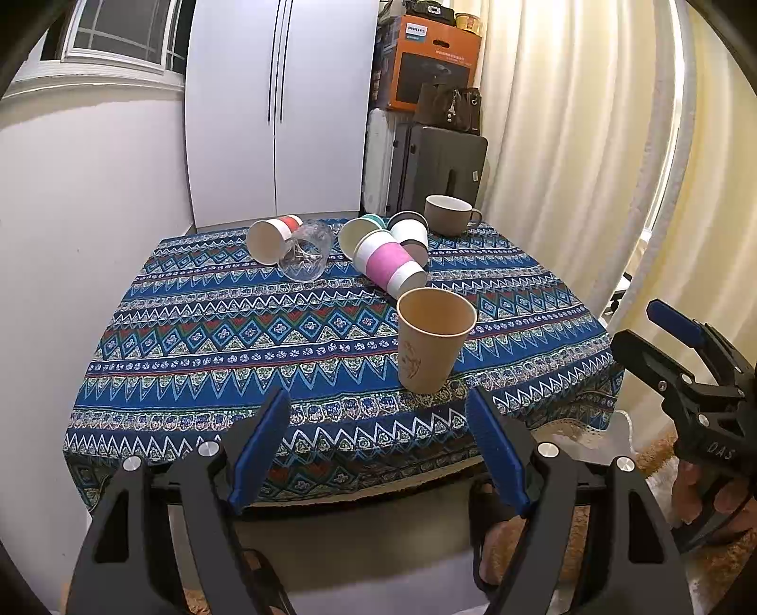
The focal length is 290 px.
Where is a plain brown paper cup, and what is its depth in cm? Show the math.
Location: (437, 319)
Edge pixels: (436, 288), (437, 390)
Span in the image = √((437 − 436)² + (390 − 288)²) = 102 px
Real span ≈ 9.9 cm
Distance = focal length × real span / span in the image = 290 × 9.9 / 102 = 28.1 cm
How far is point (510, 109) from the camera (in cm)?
94.3
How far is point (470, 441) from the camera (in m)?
0.28
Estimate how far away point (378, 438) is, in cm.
24.2
